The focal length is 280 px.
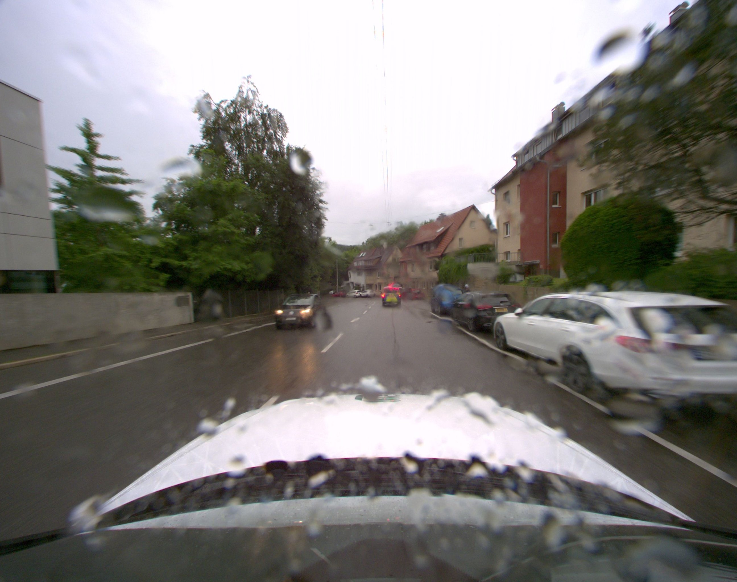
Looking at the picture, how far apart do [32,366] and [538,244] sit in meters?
23.3

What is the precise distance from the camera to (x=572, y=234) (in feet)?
29.7

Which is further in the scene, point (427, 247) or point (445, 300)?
point (427, 247)

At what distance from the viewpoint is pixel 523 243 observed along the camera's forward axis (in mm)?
20866

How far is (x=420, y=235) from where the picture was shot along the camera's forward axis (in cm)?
5108

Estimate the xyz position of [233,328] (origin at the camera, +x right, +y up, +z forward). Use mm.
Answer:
(-6221, -1701, 12230)

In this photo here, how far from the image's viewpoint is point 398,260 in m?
53.0

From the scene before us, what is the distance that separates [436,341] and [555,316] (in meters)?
3.54

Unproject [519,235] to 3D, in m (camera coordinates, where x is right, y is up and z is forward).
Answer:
(12.83, 4.68, 24.30)

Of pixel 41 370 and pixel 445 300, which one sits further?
pixel 445 300

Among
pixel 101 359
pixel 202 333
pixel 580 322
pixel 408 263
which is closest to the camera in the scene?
pixel 580 322

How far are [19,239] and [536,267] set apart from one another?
25166 mm

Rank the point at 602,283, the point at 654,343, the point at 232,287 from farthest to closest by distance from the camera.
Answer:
1. the point at 232,287
2. the point at 602,283
3. the point at 654,343

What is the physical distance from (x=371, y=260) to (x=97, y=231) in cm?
5200

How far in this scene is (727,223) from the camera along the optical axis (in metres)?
10.2

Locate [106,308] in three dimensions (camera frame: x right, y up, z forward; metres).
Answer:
(-9.09, -0.64, 9.38)

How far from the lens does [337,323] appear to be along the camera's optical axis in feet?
43.3

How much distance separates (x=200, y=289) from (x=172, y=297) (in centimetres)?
284

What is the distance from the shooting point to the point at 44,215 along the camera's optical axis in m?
9.11

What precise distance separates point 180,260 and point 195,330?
545 centimetres

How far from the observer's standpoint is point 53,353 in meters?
6.62

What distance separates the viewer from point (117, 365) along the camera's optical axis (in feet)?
19.5

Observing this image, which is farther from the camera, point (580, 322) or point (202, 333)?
point (202, 333)
